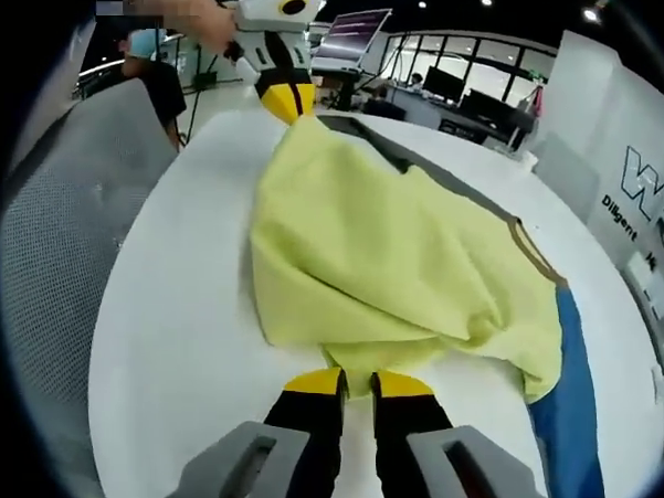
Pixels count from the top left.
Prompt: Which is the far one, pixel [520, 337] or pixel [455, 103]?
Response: pixel [455, 103]

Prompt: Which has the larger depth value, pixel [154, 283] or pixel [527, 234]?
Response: pixel [527, 234]

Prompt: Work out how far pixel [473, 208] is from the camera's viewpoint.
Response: 27.6cm

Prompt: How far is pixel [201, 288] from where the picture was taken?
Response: 14.3cm

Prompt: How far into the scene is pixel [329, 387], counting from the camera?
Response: 8.4cm

